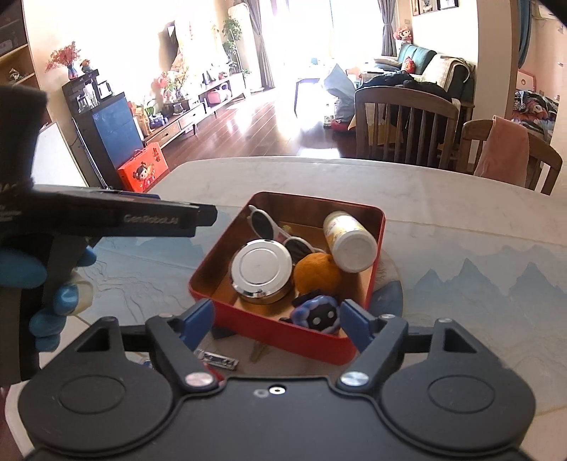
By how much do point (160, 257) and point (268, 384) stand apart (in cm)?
38.4

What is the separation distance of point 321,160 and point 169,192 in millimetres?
332

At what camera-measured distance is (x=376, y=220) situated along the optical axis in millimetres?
310

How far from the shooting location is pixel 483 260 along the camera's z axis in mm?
290

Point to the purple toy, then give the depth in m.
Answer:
(317,314), 0.224 m

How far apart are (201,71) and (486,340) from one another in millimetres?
3929

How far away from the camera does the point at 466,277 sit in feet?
0.915

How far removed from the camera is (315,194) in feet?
1.462

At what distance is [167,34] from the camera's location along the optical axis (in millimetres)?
2338

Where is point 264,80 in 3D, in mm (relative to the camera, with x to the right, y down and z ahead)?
(-258, -2922, 4107)

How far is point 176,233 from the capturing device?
0.486 ft

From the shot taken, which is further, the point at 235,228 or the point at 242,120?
the point at 242,120

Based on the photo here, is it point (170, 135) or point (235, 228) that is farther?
point (170, 135)

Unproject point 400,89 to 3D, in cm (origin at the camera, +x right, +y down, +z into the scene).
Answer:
(49.7, -62.2, 85.4)

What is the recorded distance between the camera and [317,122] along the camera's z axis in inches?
108.53

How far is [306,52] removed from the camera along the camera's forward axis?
3747 millimetres

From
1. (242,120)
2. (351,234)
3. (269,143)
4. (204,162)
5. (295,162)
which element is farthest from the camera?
(242,120)

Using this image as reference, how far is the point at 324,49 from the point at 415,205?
4630mm
